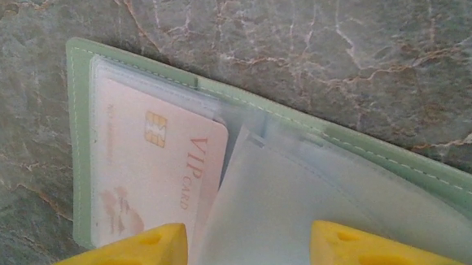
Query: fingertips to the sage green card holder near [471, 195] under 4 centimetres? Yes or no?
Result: No.
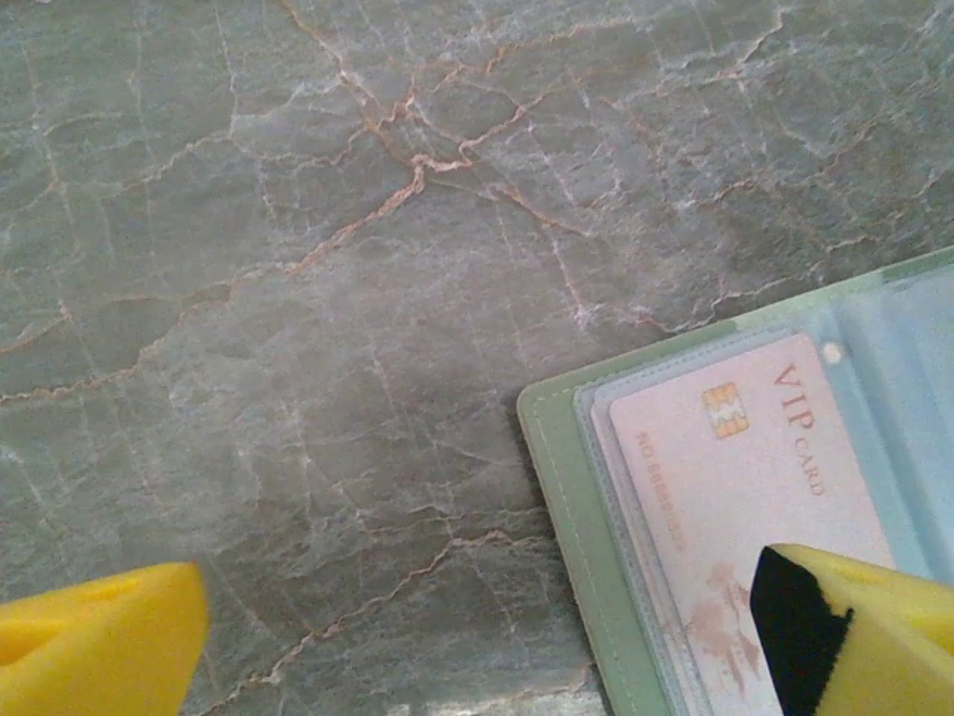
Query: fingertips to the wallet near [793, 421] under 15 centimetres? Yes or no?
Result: Yes.
